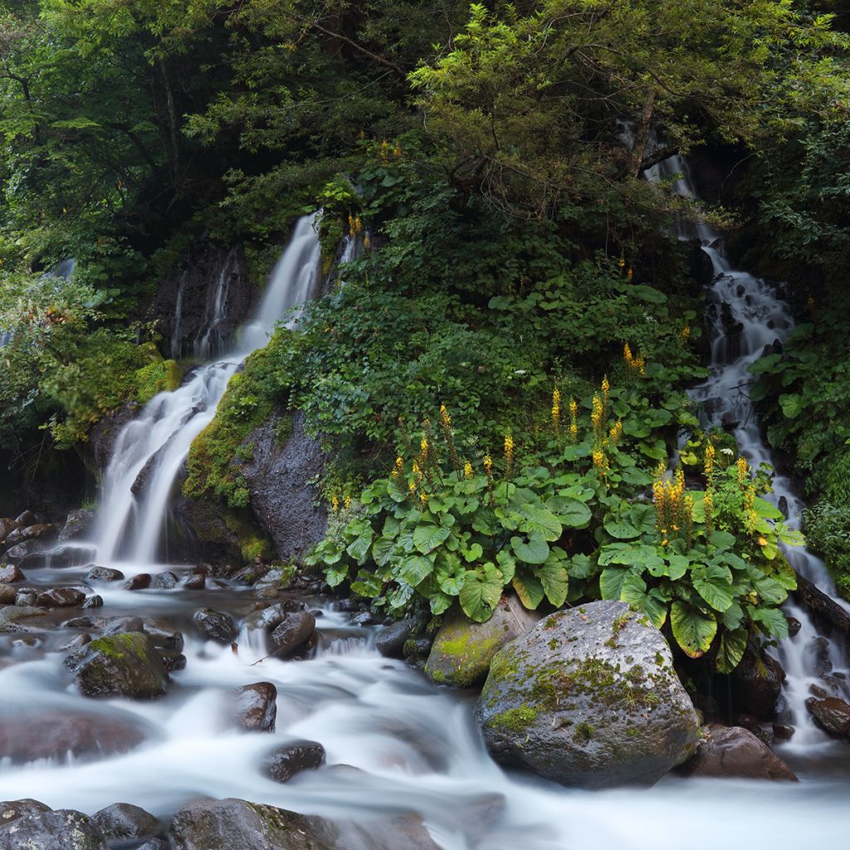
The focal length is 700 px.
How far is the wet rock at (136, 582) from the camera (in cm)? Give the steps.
Edge pixels: (123, 586), (152, 580)
True size ~ 31.4 cm
Size in the image = sqrt((152 - 123)**2 + (586 - 580)**2) = 30 px
Distance = focal length * true size / size in the image = 700 * 31.4 / 30 = 732.7 cm
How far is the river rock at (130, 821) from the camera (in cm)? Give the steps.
Edge pixels: (94, 822), (157, 819)
True size ~ 30.8 cm
Size in the image = sqrt((157 - 94)**2 + (822 - 819)**2) = 63 px
Distance = focal length * true size / size in the image = 700 * 30.8 / 63 = 342.2 cm
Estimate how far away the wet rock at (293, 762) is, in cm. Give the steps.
Edge pixels: (262, 772), (323, 747)
True size ~ 40.1 cm
Size in the image = sqrt((323 - 262)**2 + (772 - 747)**2) = 66 px
Distance = focal length * true size / size in the image = 700 * 40.1 / 66 = 425.3 cm
